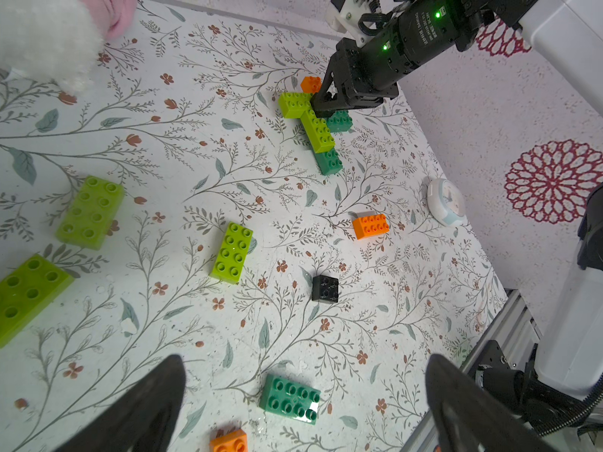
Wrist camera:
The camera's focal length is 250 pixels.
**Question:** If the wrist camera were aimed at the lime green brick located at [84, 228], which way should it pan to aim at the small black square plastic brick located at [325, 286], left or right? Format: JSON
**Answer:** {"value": "right"}

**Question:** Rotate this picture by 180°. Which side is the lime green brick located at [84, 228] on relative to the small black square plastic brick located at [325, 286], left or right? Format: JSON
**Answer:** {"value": "right"}

